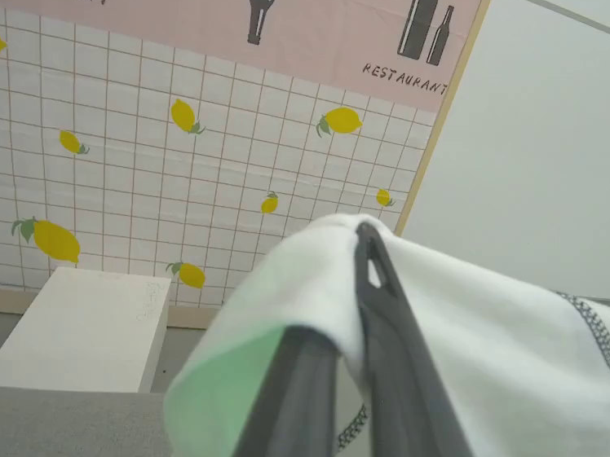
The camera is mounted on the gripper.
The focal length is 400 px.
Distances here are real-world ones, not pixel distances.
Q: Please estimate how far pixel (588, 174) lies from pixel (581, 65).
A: 34.0 cm
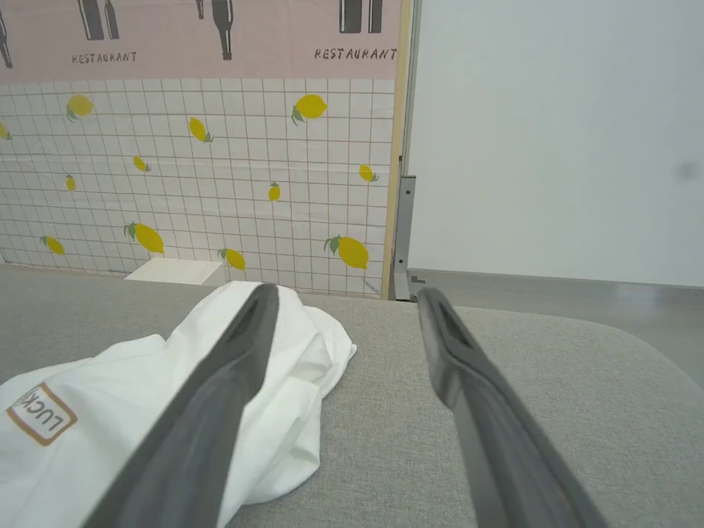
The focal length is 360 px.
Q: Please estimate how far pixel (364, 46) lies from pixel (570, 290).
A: 94.2 cm
